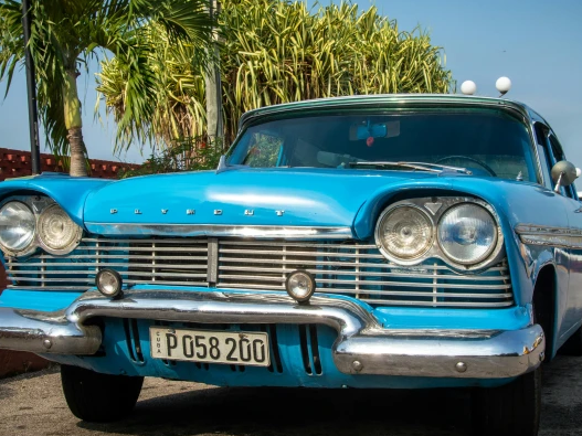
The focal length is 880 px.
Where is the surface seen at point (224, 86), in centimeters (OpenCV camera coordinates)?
(-114, -225, 1512)

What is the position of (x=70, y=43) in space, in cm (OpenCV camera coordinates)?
(-216, -171, 863)

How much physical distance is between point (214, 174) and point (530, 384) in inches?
54.0

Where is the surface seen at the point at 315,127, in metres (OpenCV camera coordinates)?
(0.12, -0.43, 4.18)

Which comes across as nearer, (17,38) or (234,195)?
(234,195)

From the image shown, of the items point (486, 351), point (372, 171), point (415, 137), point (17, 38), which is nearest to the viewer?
point (486, 351)

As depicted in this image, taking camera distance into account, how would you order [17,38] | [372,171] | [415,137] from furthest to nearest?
1. [17,38]
2. [415,137]
3. [372,171]

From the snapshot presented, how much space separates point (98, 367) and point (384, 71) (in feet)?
47.4

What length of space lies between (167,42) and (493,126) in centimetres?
1148

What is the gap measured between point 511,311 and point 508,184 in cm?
50

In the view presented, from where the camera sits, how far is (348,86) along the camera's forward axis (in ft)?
52.8

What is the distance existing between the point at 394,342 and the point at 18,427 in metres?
1.96

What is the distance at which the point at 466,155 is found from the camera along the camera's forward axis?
3.89 metres

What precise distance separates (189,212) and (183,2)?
6324mm

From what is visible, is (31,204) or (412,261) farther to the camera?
(31,204)

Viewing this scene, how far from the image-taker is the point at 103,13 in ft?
28.9

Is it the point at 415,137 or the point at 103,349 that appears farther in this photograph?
the point at 415,137

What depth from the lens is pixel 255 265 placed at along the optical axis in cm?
306

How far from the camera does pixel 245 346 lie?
9.82 ft

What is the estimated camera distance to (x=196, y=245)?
317 cm

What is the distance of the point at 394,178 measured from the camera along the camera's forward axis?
295cm

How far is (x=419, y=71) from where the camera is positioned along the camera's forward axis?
1834 centimetres

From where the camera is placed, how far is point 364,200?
292 centimetres
